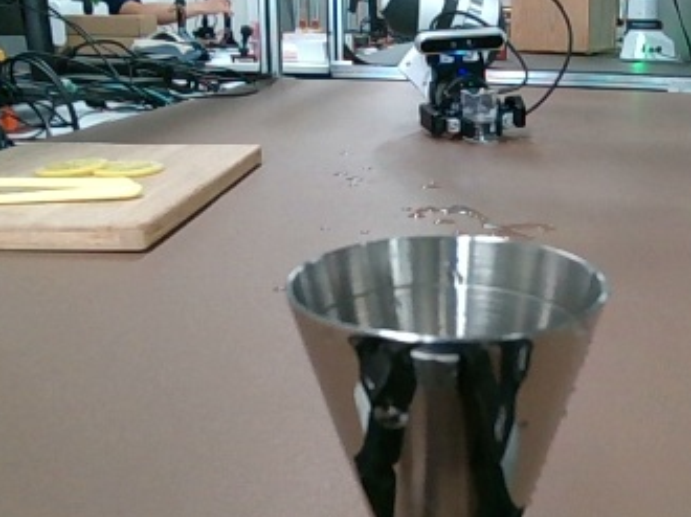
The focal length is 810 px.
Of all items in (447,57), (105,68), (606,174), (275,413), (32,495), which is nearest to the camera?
(32,495)

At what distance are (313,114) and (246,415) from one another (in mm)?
979

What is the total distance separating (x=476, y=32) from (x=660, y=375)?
29.37 inches

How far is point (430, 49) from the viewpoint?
102.5 centimetres

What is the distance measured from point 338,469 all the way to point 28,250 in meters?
0.344

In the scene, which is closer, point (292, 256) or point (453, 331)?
point (453, 331)

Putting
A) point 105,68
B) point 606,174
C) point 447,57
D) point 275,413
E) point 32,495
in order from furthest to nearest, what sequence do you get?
1. point 105,68
2. point 447,57
3. point 606,174
4. point 275,413
5. point 32,495

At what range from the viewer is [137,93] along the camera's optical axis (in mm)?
1404

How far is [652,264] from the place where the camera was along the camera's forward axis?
505 mm

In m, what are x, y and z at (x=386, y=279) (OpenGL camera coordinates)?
(0.007, -0.003, -0.129)

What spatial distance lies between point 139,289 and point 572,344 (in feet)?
1.315

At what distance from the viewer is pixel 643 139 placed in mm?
1042

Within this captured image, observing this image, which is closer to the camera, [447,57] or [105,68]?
[447,57]

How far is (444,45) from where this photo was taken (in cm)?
101.6

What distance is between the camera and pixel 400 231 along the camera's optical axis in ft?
1.953

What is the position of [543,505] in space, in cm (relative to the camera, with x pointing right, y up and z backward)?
(6.4, -8.0, -25.6)

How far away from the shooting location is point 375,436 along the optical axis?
0.347ft

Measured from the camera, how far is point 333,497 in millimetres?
267

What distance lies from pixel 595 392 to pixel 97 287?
0.286 meters

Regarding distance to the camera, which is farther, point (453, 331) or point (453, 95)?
point (453, 95)

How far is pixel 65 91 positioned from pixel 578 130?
0.775 m

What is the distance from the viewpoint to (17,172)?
28.11 inches

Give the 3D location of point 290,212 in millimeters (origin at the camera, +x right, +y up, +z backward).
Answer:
(-41, 36, -645)
